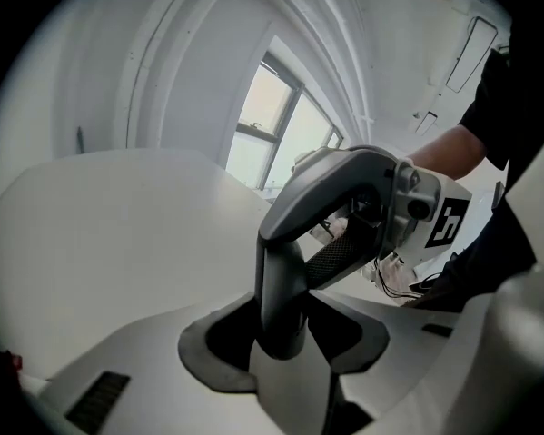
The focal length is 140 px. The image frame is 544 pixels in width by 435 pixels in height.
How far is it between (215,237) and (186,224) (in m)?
0.044

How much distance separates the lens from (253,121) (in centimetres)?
146.1

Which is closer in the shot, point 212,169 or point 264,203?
point 264,203

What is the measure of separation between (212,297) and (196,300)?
1.5 centimetres

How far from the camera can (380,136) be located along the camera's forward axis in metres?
2.154

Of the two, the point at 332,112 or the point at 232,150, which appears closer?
the point at 232,150

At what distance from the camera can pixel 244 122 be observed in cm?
138.9

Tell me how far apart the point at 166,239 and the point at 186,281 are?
5.9cm

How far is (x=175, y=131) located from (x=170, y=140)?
0.236ft

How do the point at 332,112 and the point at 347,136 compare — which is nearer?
the point at 332,112

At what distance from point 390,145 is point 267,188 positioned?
9.146ft

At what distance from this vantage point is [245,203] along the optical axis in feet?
0.851

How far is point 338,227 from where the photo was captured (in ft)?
7.159

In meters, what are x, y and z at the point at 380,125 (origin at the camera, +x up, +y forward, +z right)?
(1.796, 1.909, 2.041)

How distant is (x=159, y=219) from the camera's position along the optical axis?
6.01 inches

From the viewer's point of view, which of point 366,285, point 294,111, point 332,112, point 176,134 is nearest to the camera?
point 366,285

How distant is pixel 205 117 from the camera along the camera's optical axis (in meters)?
0.836

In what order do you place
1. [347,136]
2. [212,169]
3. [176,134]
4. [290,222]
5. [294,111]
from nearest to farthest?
[290,222] < [212,169] < [176,134] < [294,111] < [347,136]

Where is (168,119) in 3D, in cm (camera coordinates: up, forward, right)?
(63.3, 66.1, -67.0)

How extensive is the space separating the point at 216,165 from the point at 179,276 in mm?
363

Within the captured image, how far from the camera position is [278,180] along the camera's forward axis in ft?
8.038

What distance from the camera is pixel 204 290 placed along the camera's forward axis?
11.1cm

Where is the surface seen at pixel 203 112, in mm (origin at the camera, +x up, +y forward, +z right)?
(758, 799, -495)
